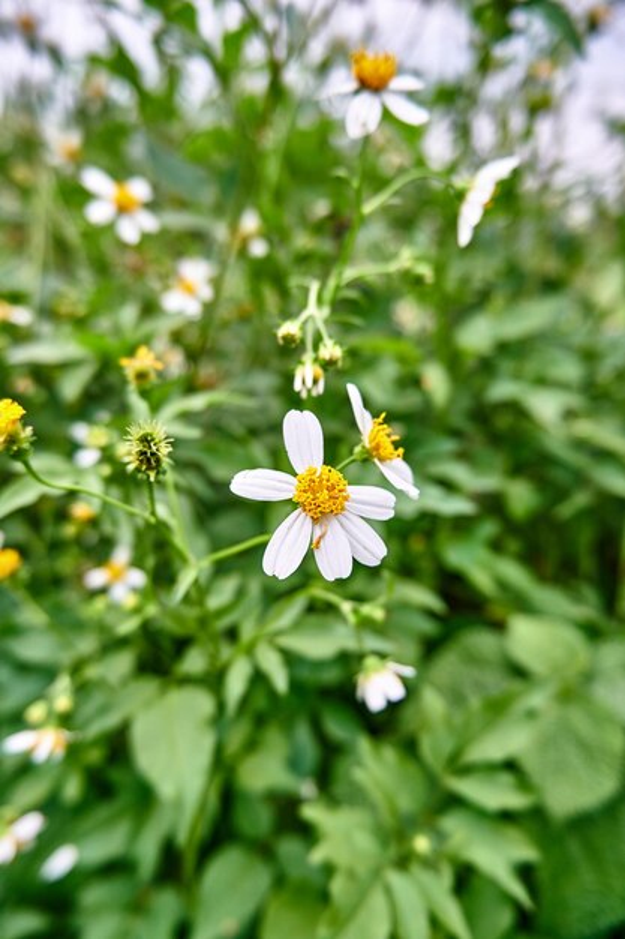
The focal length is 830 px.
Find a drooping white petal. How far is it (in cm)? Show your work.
Location: (288, 545)
Endpoints: (270, 576), (303, 513)
Size in the image = √((303 − 270)² + (576 − 513)²) = 71 px
Real size ≈ 1.3 cm
Depth = focal length × real size ÷ size in the image = 830 × 1.3 ÷ 71 = 15.2 cm
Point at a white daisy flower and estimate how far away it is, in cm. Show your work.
Location: (316, 507)
Endpoints: (284, 422), (351, 570)
Size in the image = √((351 − 284)² + (570 − 422)²) = 162 px
Real size ≈ 3.0 cm
Depth = focal length × real size ÷ size in the image = 830 × 3.0 ÷ 162 = 15.4 cm
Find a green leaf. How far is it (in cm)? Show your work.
Location: (176, 746)
Endpoints: (176, 689), (180, 831)
Size in the image = √((180 − 176)² + (831 − 689)²) = 142 px
Real size ≈ 3.4 cm
Depth = focal length × real size ÷ size in the image = 830 × 3.4 ÷ 142 = 19.9 cm
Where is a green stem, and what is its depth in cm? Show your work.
Location: (87, 492)
Endpoints: (21, 462), (156, 519)
Size in the image = √((156 − 21)² + (519 − 462)²) = 147 px
Real size ≈ 2.8 cm
Depth = focal length × real size ÷ size in the image = 830 × 2.8 ÷ 147 = 15.8 cm
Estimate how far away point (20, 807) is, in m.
0.23
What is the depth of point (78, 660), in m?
0.23
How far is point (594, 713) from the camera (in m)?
0.24
